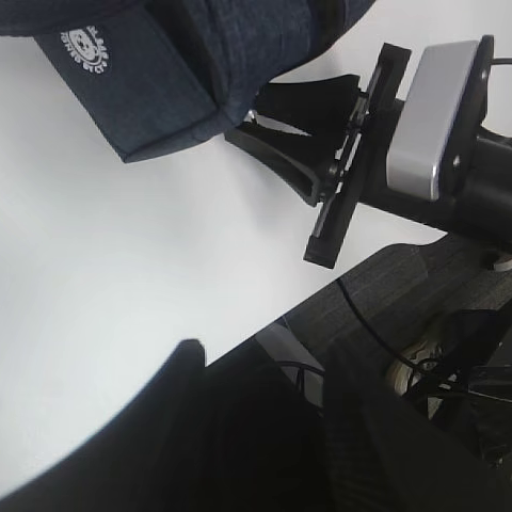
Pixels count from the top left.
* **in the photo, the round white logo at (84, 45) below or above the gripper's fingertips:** above
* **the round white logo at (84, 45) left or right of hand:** left
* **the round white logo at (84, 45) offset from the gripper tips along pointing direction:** 18.8 cm
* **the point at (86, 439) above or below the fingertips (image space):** below
